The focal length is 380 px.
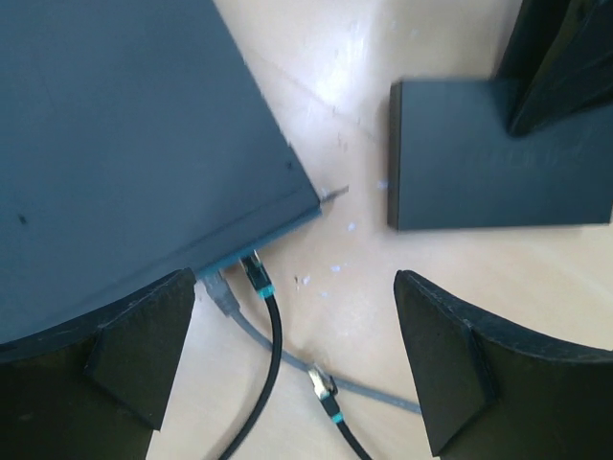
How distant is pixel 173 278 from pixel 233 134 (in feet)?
0.378

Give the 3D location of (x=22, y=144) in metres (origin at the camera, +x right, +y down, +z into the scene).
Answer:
(-0.163, -0.052, 0.211)

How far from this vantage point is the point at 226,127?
0.723ft

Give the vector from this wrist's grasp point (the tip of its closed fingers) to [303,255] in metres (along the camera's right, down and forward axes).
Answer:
(0.001, -0.002, 0.122)

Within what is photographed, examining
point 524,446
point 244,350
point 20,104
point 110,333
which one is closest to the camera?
point 524,446

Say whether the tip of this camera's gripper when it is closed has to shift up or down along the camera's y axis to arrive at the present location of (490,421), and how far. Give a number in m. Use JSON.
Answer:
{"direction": "down", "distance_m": 0.021}

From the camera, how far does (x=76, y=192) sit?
21.5cm

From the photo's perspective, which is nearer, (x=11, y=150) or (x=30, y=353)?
(x=30, y=353)

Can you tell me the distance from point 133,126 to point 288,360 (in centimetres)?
18.5

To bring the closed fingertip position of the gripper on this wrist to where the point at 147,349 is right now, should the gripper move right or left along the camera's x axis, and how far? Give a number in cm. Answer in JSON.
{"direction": "left", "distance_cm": 4.1}

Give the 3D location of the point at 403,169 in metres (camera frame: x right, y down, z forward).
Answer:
(0.063, -0.044, 0.250)

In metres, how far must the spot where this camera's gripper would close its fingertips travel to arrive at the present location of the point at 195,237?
0.096

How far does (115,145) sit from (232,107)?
7.1 centimetres

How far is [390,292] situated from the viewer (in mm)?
278

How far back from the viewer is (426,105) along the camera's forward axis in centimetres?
24.6

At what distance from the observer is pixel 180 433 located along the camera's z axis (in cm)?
26.9

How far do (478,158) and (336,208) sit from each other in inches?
4.02

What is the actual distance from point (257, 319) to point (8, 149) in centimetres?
18.2

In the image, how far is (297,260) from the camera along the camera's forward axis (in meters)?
0.271

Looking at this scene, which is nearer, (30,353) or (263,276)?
(30,353)

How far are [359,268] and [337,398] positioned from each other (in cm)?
9.8

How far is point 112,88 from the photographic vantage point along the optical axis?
213 mm

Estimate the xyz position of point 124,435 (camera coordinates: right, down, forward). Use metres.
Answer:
(-0.047, 0.051, 0.095)

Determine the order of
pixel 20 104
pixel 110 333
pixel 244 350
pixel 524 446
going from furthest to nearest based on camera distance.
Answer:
pixel 244 350
pixel 20 104
pixel 110 333
pixel 524 446

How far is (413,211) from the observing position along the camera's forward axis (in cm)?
25.5

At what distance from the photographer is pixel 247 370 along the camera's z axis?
27.0cm

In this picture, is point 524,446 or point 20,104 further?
point 20,104
